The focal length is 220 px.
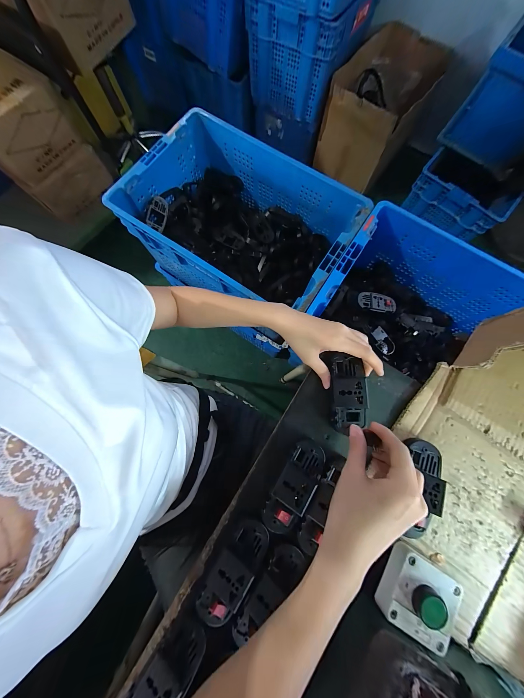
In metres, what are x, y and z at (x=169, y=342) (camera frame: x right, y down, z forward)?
(-0.424, -0.031, 1.025)

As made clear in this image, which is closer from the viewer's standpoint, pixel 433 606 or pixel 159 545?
pixel 433 606

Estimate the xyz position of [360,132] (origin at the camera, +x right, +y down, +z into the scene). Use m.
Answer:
(0.452, -0.998, 1.024)

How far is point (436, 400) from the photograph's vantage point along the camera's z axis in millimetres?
316

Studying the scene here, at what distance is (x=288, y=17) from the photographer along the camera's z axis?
0.804m

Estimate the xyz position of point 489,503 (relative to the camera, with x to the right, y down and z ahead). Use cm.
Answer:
(29.7, 20.2, 29.1)

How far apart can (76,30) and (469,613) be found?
1.683 metres

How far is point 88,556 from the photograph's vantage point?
165mm

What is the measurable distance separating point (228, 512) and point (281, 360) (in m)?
0.800

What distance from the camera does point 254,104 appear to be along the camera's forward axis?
1126 mm

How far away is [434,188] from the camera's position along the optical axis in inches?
38.69

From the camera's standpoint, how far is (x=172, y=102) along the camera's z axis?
1.317 m

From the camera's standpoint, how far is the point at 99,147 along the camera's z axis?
1047mm

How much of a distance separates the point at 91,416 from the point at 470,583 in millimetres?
465

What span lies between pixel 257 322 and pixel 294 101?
133.4 centimetres

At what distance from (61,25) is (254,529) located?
143.2cm

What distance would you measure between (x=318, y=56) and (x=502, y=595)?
1.545m

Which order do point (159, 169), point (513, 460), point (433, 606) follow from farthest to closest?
point (159, 169) > point (513, 460) > point (433, 606)

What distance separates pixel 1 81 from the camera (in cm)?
73.7

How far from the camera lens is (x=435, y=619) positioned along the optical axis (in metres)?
0.216

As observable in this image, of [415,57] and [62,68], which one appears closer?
[62,68]

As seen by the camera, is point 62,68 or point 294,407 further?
point 62,68

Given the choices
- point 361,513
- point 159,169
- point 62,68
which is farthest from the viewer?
point 62,68
